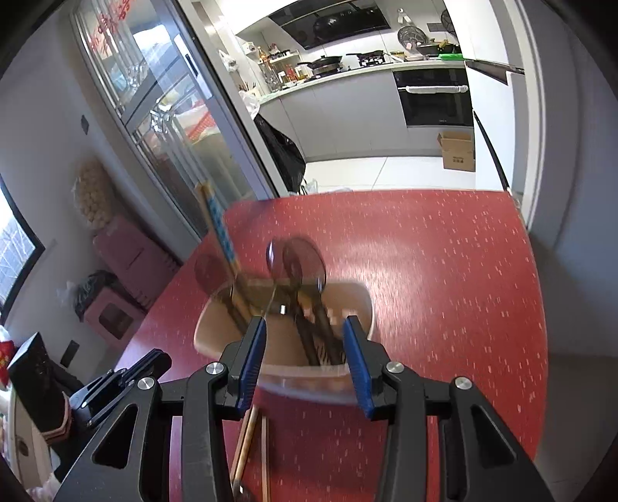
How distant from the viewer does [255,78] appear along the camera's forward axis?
1.751 m

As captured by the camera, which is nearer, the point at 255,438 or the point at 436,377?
the point at 436,377

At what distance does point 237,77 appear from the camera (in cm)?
170.7

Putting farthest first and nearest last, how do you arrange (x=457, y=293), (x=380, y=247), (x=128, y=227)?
(x=128, y=227), (x=380, y=247), (x=457, y=293)

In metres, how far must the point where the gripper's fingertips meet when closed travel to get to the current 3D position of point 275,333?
0.077

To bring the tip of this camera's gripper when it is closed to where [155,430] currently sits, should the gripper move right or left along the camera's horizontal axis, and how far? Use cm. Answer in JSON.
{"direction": "left", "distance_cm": 4.8}

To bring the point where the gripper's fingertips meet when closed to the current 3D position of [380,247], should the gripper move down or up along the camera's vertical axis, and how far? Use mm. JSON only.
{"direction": "up", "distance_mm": 63}

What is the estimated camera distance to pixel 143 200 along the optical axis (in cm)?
99.1

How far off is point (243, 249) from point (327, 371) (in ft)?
1.373

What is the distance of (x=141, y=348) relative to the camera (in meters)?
0.416

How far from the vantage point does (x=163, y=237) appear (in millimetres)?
1254

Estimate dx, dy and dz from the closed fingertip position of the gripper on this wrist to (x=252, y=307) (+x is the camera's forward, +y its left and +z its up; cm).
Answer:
(9.3, 4.9, -0.6)

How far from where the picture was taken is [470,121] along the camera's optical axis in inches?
44.22

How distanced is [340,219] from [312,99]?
1.770 m

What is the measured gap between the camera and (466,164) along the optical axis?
1.222 meters

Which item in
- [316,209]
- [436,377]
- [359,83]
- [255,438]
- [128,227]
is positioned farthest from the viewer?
[359,83]

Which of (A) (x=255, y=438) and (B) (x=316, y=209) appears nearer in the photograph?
(A) (x=255, y=438)

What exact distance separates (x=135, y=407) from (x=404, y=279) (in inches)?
12.73

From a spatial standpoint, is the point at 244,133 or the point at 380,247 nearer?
the point at 380,247

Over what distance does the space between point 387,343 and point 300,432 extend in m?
0.146

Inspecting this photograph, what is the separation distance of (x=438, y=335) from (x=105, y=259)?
1.595 meters

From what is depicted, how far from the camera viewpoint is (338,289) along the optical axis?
0.183 m

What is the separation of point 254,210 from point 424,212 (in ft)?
1.431

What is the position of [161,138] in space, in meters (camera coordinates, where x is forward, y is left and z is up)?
(0.676, 0.523, 0.464)

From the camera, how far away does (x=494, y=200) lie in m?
0.332

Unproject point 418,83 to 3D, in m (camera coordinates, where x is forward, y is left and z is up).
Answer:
(1.132, -0.805, 1.242)

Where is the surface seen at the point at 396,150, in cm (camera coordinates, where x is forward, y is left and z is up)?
(167.0, -77.2, 92.4)
